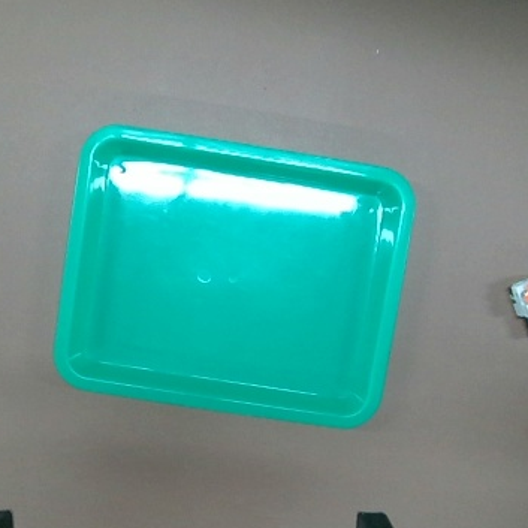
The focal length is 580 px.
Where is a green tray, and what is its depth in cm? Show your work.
Pixel: (237, 269)
Edges: (67, 252), (398, 303)
Apparent size = sqrt((398 - 67)^2 + (303 - 252)^2) = 335 px
Actual size ≈ 32.9 cm
Depth = focal length * actual size / apparent size = 580 * 32.9 / 335 = 57.0 cm
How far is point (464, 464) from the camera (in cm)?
61.8
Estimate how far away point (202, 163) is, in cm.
58.1
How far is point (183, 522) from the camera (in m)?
0.620
